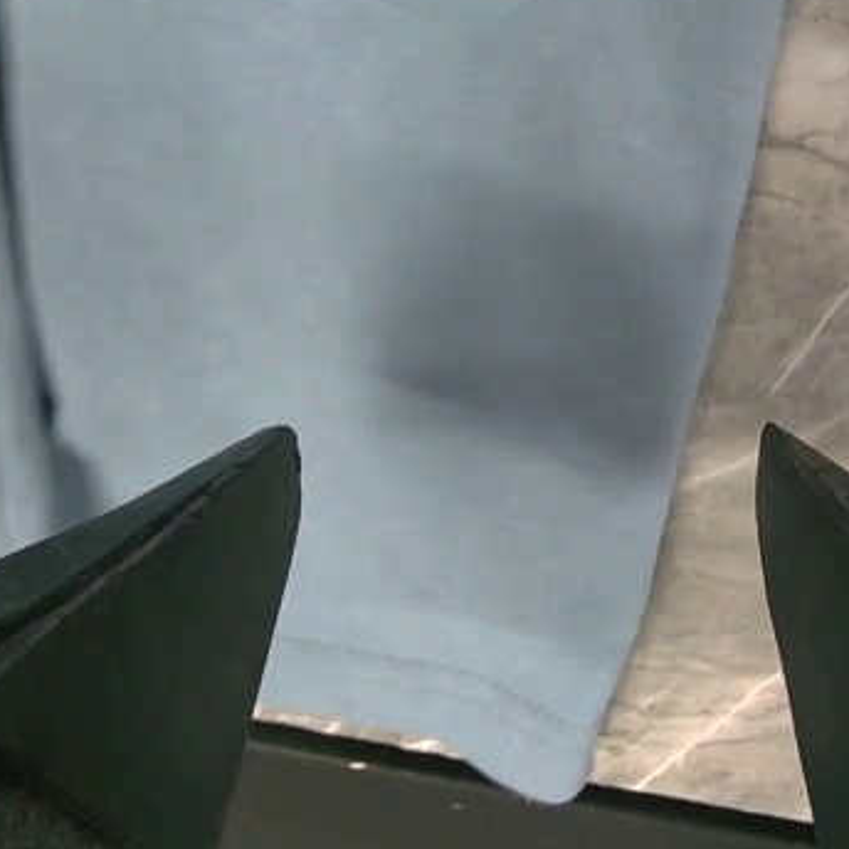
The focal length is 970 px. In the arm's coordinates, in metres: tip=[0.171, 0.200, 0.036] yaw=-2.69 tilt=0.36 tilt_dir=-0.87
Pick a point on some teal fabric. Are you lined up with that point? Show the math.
Teal fabric: at (381, 43)
Where the gripper would land: (544, 361)
Gap right in the picture ≈ -0.024 m
Gap up in the picture ≈ 0.056 m
Picture right, in the arm's axes = (cos(yaw), sin(yaw)) = (cos(-2.69), sin(-2.69)) = (-0.900, -0.436)
Picture up, in the arm's axes = (-sin(yaw), cos(yaw)) = (0.436, -0.900)
Move = gap right × picture right + gap up × picture up = -0.024 × (-0.900, -0.436) + 0.056 × (0.436, -0.900) = (0.046, -0.040) m
New position = tip + move = (0.171, 0.200) + (0.046, -0.040) = (0.217, 0.160) m
Length of the move = √(0.046² + (-0.040)²) = 0.061 m
Lined up (within 0.02 m)? 0.061 ≥ 0.02, so no
